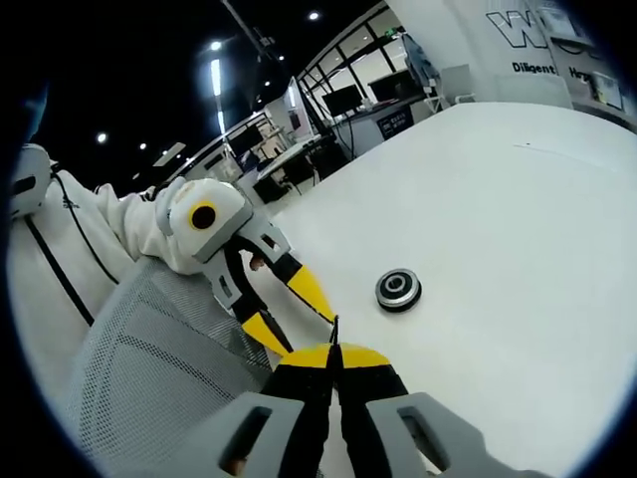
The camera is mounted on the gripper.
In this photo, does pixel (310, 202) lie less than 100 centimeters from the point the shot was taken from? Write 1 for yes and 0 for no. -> 1
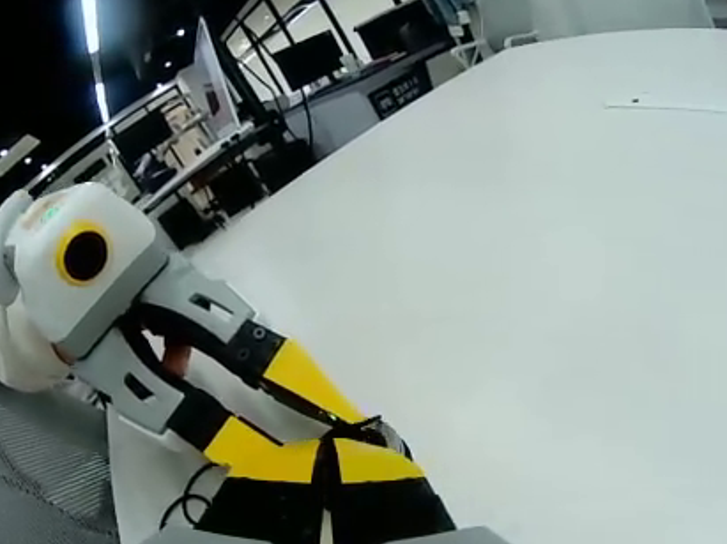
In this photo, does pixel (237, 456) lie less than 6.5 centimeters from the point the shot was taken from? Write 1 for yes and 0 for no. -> 0
